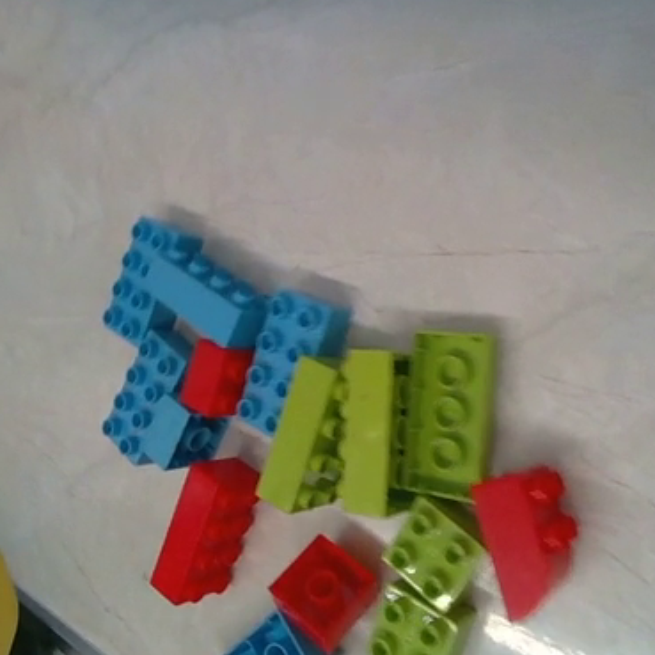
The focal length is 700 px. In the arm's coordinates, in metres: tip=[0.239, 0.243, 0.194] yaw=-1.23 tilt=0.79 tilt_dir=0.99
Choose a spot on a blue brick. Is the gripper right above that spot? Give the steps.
Blue brick: at (302, 323)
Going straight down, the gripper lands at: (616, 472)
Gap right in the picture ≈ -0.121 m
Gap up in the picture ≈ 0.061 m
Picture right, in the arm's axes = (cos(yaw), sin(yaw)) = (cos(-1.23), sin(-1.23)) = (0.334, -0.942)
Picture up, in the arm's axes = (-sin(yaw), cos(yaw)) = (0.942, 0.334)
Move = gap right · picture right + gap up · picture up = -0.121 · (0.334, -0.942) + 0.061 · (0.942, 0.334) = (0.017, 0.134) m
Target = tip + move = (0.239, 0.243) + (0.017, 0.134) = (0.256, 0.377) m
Distance to move = √(0.017² + 0.134²) = 0.135 m
Lined up (within 0.02 m)? 0.135 ≥ 0.02, so no
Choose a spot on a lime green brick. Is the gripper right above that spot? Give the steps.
Lime green brick: at (299, 481)
Going straight down, the gripper lands at: (616, 472)
Gap right in the picture ≈ -0.117 m
Gap up in the picture ≈ -0.005 m
Picture right, in the arm's axes = (cos(yaw), sin(yaw)) = (cos(-1.23), sin(-1.23)) = (0.334, -0.942)
Picture up, in the arm's axes = (-sin(yaw), cos(yaw)) = (0.942, 0.334)
Move = gap right · picture right + gap up · picture up = -0.117 · (0.334, -0.942) + (-0.005) · (0.942, 0.334) = (-0.044, 0.109) m
Target = tip + move = (0.239, 0.243) + (-0.044, 0.109) = (0.195, 0.352) m
Distance to move = √((-0.044)² + 0.109²) = 0.118 m
Lined up (within 0.02 m)? 0.118 ≥ 0.02, so no
